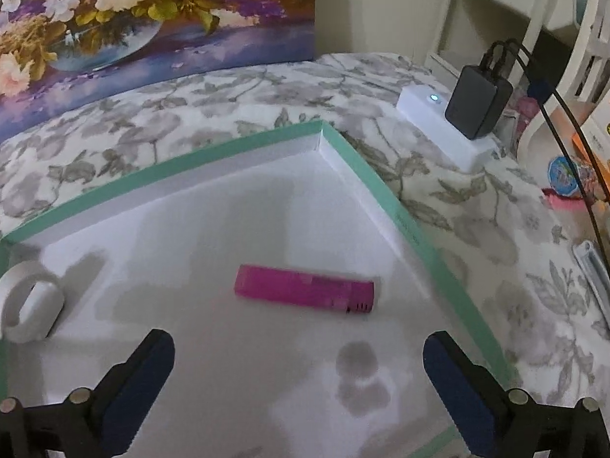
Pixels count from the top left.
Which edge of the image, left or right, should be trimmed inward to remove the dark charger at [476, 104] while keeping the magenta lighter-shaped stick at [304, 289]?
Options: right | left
right
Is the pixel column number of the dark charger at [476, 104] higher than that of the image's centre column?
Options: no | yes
yes
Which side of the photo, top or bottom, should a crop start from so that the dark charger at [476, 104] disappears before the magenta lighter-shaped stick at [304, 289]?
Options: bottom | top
top
